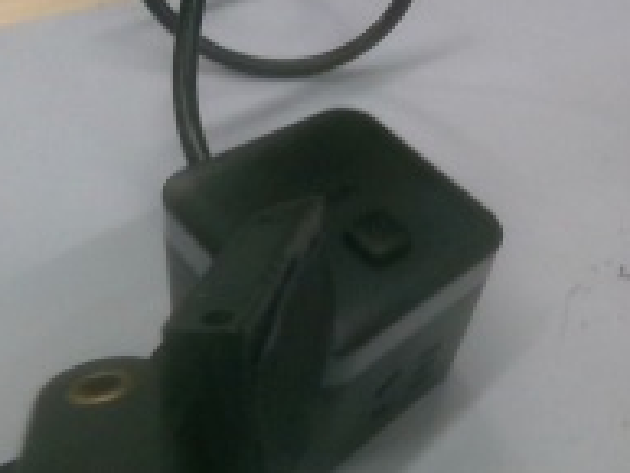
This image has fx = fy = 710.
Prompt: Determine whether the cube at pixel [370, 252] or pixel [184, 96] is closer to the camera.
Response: The cube at pixel [370, 252].

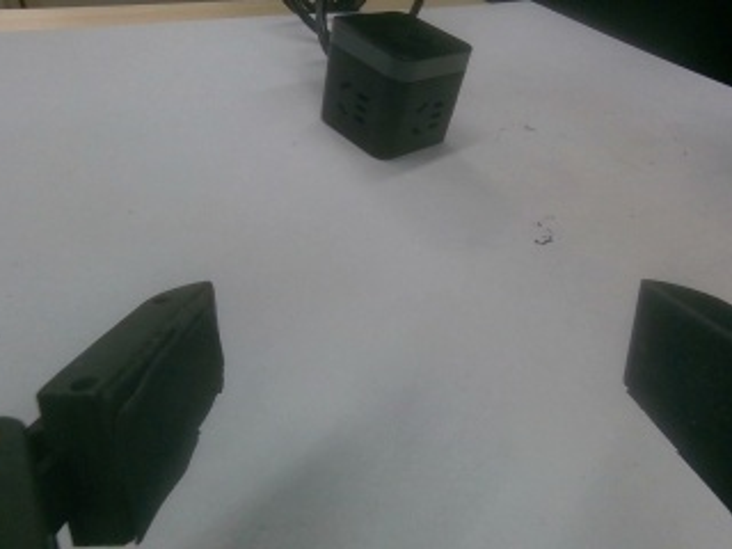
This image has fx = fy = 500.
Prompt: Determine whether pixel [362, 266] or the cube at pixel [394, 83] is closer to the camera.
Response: Pixel [362, 266].

